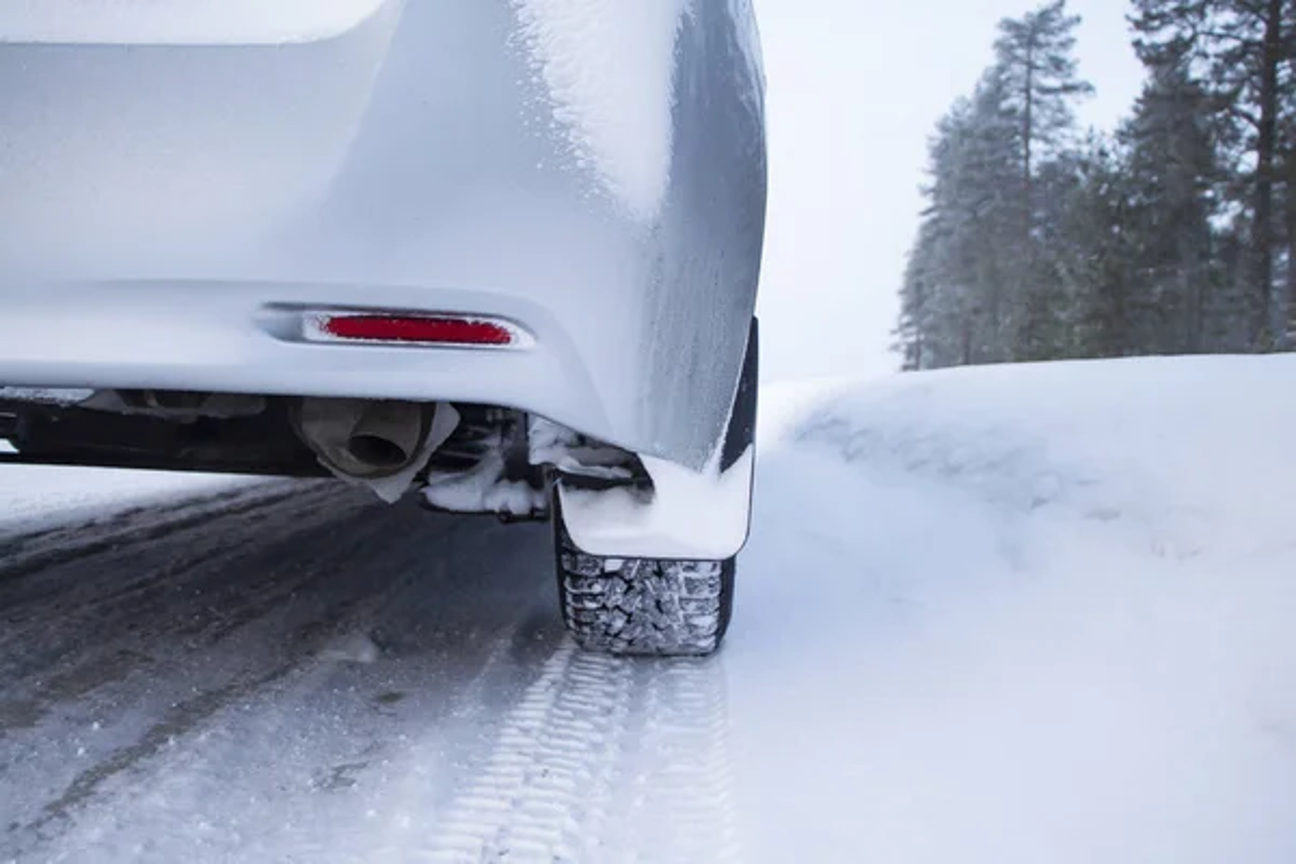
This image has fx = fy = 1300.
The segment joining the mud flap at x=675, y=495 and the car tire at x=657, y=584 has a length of 18 centimetres.
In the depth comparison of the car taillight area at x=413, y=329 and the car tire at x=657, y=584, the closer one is the car taillight area.
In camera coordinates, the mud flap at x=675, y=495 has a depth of 155 centimetres.
